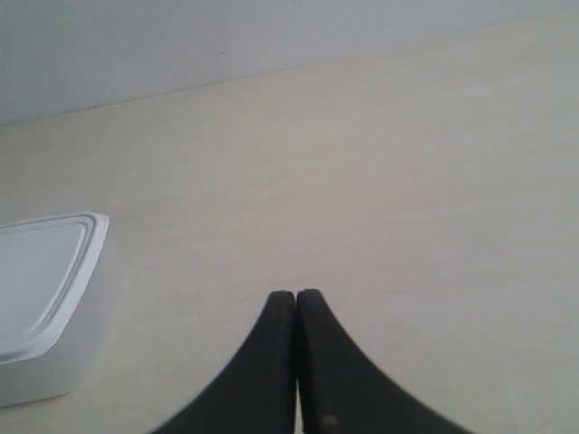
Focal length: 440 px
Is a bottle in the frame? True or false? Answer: False
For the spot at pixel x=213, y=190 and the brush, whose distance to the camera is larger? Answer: No brush in view, so I can't say.
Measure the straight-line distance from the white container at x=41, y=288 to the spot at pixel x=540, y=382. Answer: roughly 32.4 cm
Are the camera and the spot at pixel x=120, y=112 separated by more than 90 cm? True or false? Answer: False
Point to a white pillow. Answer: I can't answer that: there isn't a white pillow in the photo.
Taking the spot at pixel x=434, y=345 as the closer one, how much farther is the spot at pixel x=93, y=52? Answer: Roughly 36.9 cm farther from the camera.
